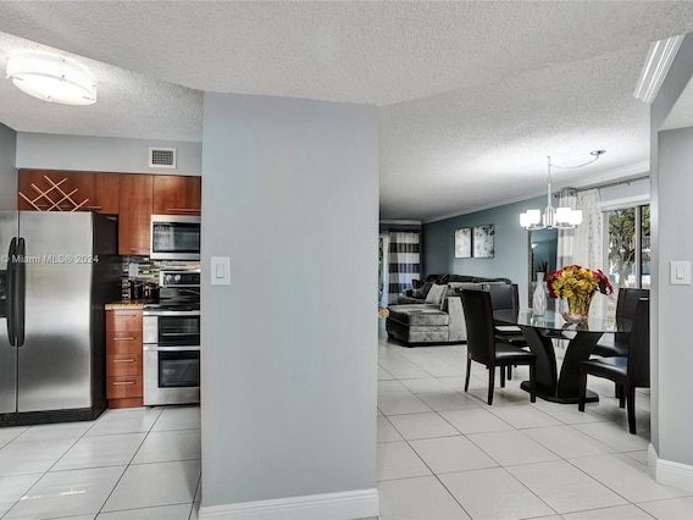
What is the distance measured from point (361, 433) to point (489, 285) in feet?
13.8

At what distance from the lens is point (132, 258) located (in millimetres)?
3900

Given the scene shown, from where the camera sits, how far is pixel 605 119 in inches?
128

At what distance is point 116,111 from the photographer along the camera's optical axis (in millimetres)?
2960

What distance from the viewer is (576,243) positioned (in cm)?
572

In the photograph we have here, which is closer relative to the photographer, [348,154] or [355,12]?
[355,12]

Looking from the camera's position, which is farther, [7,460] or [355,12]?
[7,460]

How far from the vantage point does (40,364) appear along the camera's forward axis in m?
2.95

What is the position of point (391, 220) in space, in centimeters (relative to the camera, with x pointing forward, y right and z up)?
(1045, 115, 103)

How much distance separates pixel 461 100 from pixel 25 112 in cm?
327

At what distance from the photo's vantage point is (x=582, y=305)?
3.58m

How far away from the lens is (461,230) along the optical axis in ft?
28.2

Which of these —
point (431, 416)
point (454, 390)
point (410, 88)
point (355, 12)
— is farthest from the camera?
point (454, 390)

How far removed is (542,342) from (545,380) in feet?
1.18

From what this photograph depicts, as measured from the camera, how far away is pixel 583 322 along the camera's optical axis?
3.44 m

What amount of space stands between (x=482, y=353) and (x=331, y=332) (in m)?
2.17

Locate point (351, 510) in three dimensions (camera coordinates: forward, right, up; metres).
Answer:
(1.94, 0.02, -1.21)

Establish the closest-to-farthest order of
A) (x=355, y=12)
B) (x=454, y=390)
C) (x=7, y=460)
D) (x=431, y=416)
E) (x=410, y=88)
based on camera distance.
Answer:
1. (x=355, y=12)
2. (x=410, y=88)
3. (x=7, y=460)
4. (x=431, y=416)
5. (x=454, y=390)

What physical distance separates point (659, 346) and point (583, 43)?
5.76 feet

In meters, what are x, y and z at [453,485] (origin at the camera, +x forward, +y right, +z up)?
(2.24, 0.59, -1.25)

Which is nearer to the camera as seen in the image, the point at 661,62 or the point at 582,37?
the point at 582,37

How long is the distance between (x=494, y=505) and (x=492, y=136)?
9.49 feet

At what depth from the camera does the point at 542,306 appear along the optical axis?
407 centimetres
